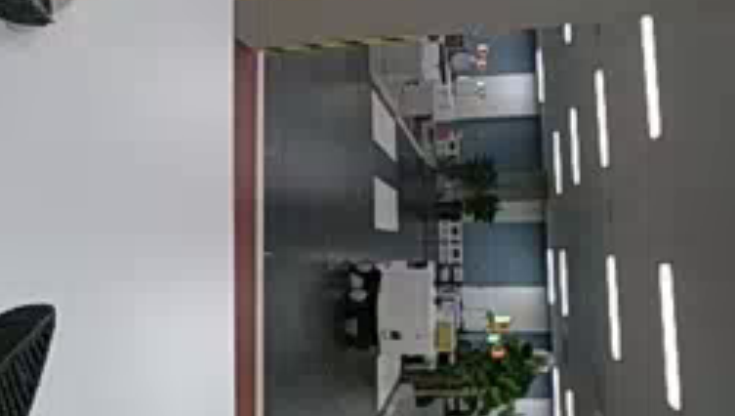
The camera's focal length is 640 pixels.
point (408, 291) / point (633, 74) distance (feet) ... 12.4
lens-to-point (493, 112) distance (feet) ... 43.4
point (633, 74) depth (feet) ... 23.2
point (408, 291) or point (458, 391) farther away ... point (458, 391)
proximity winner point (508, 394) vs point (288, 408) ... point (288, 408)
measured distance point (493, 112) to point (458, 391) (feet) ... 21.4
